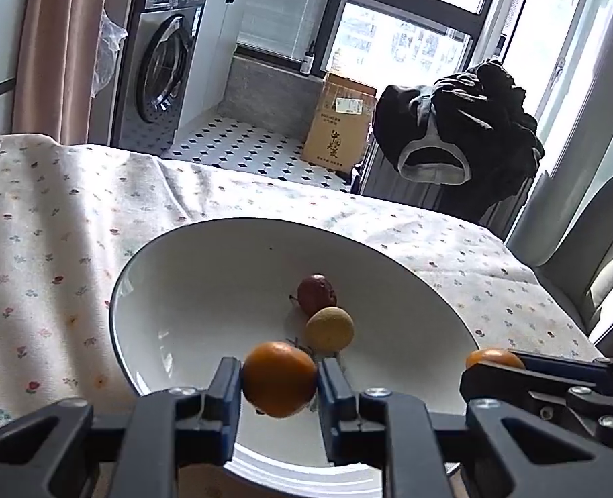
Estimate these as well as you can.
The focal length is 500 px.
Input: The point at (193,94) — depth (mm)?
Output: 2240
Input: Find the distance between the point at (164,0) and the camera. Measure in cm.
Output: 153.1
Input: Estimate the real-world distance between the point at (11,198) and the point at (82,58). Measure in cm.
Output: 94.7
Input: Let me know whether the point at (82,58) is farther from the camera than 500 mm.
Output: Yes.
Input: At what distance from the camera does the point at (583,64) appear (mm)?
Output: 1196
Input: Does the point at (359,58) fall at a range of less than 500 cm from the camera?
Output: Yes.
